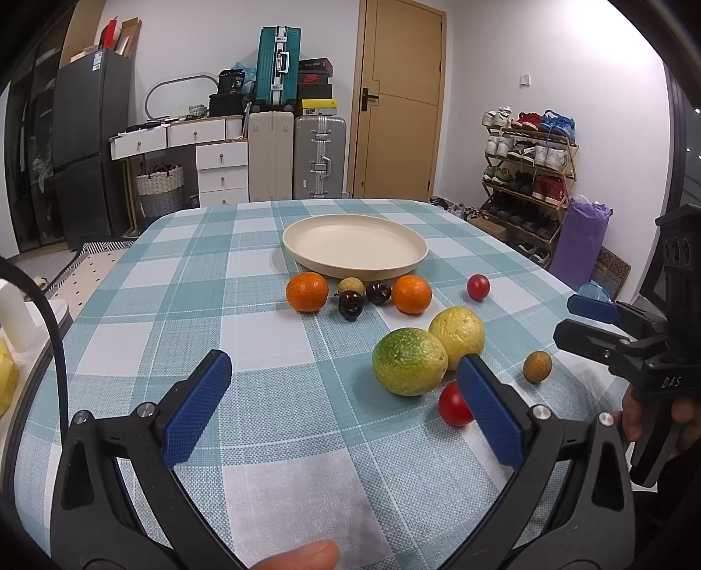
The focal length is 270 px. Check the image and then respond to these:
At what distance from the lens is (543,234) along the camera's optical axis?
1471 millimetres

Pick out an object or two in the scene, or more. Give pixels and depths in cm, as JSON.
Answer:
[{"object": "small red fruit", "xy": [477, 286], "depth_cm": 32.4}, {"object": "big yellow fruit", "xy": [457, 330], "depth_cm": 20.5}, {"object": "little tomato", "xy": [453, 404], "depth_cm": 16.5}, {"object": "plate", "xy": [355, 245], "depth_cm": 45.2}, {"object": "big green fruit", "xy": [409, 361], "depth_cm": 17.5}, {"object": "orange", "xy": [306, 291], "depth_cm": 27.5}]

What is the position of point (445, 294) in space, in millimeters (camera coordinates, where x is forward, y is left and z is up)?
(346, -139, -26)

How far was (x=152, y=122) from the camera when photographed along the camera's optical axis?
1452 mm

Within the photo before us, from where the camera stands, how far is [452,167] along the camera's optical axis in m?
2.538

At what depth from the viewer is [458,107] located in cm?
223.7

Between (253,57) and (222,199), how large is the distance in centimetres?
124.6

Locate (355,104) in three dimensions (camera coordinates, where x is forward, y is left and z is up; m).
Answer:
(2.149, -0.118, 1.583)

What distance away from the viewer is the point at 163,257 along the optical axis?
0.386m

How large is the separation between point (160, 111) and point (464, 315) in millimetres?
2521

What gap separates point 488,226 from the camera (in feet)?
5.971

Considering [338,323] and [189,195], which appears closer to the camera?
[338,323]

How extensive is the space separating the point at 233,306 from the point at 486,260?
0.430m

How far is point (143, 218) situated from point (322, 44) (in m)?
2.163

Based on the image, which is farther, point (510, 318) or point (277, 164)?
point (277, 164)

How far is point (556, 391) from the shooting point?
189 millimetres

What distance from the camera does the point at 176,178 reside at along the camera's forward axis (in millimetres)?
1687
